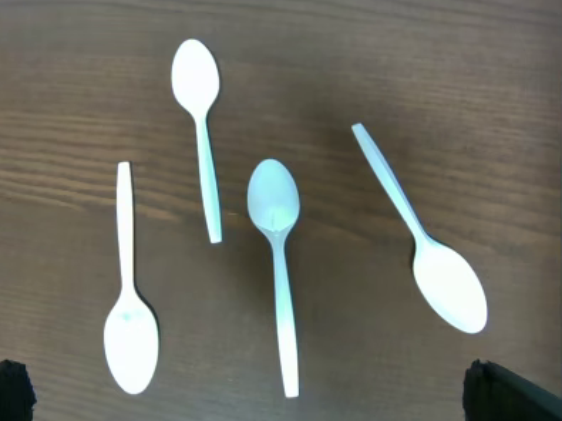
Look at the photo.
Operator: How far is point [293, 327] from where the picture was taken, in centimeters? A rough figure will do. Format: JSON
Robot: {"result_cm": 31}
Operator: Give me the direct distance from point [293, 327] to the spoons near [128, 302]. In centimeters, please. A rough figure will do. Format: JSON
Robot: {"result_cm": 12}
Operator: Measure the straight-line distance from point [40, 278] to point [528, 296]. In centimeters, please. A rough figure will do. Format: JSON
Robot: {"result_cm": 34}
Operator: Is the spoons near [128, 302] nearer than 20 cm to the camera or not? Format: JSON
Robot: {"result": false}
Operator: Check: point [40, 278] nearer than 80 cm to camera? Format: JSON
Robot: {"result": true}
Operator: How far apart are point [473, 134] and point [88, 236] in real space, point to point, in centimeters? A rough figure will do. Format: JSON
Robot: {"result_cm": 30}
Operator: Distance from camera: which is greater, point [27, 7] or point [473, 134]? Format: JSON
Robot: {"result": "point [27, 7]"}
